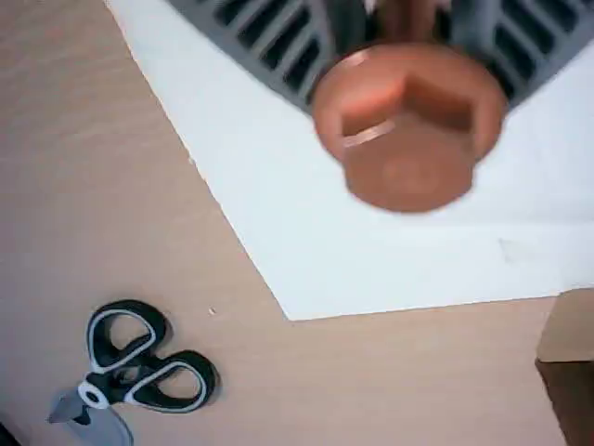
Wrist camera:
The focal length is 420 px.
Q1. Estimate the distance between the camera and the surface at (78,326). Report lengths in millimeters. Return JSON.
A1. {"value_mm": 266}

